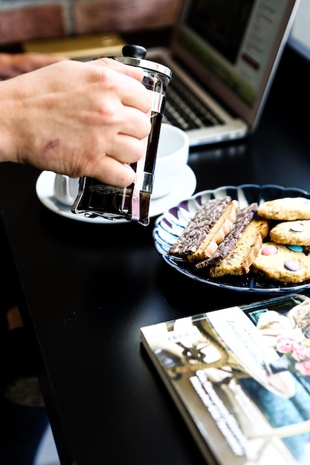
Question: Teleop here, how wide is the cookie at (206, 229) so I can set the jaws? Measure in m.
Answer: ~0.033 m

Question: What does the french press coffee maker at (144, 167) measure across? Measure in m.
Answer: ~0.066 m

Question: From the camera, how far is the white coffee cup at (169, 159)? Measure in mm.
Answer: ~821 mm

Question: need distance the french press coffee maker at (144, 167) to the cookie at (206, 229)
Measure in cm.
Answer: ~8.2 cm

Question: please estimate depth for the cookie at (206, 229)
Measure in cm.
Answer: ~76.5 cm

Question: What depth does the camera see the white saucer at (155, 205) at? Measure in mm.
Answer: ~850 mm

